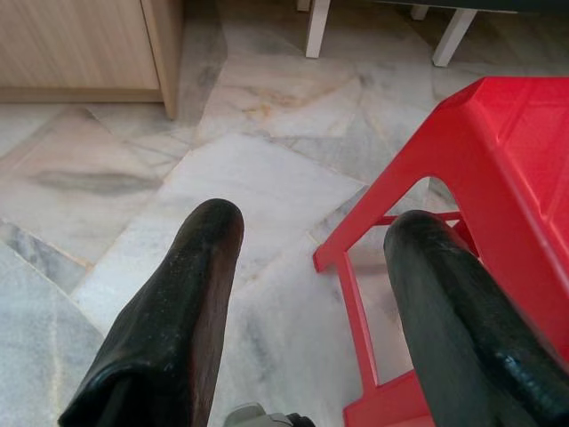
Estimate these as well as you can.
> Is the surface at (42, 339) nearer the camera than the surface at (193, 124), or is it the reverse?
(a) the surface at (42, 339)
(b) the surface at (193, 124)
a
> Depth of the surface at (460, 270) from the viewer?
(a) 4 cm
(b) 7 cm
b
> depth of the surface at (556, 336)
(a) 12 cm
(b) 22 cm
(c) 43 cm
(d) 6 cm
b
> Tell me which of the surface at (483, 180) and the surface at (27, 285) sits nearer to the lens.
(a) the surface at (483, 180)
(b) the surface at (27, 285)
a
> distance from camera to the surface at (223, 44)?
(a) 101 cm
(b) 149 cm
a
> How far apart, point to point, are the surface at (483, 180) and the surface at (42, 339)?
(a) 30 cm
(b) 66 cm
b
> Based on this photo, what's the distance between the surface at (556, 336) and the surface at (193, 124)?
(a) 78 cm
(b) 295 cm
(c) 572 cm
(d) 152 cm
a
